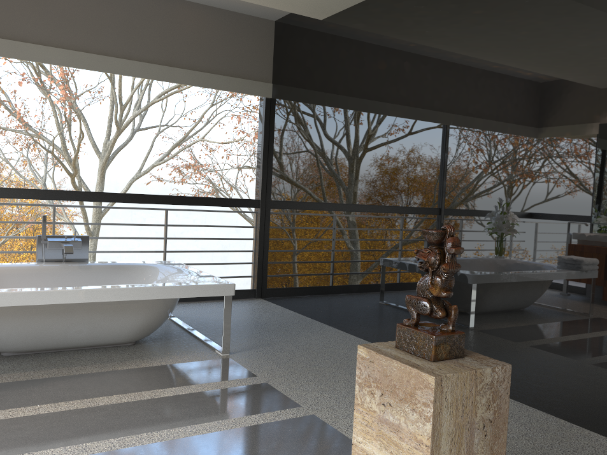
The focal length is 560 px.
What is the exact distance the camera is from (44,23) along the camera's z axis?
4905 millimetres

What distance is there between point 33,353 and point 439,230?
3.14m

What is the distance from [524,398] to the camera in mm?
3272

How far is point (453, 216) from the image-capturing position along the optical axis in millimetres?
3768

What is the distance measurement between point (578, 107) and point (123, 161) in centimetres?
545

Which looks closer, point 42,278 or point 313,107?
point 42,278

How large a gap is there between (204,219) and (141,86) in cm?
1298

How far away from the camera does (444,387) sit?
144cm

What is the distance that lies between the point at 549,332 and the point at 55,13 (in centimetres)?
468

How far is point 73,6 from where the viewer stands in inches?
197

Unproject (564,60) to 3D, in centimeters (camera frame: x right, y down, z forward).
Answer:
(143, -91, 308)

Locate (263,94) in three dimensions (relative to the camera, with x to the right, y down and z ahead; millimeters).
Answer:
(-428, -1418, 6008)

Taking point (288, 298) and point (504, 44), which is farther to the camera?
point (288, 298)

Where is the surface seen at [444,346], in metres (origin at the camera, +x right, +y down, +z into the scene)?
(0.39, 0.33, 1.56)

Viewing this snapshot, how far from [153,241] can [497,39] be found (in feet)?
16.4

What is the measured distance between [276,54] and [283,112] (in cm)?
67

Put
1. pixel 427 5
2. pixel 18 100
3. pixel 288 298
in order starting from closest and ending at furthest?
pixel 427 5 < pixel 288 298 < pixel 18 100

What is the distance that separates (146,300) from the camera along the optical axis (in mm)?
3854

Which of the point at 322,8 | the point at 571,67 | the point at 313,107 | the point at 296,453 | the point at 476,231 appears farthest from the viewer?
the point at 313,107

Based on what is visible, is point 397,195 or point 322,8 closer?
point 397,195

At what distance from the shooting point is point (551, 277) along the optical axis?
3131mm

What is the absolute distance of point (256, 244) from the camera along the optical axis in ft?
33.8

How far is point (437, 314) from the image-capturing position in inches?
63.2
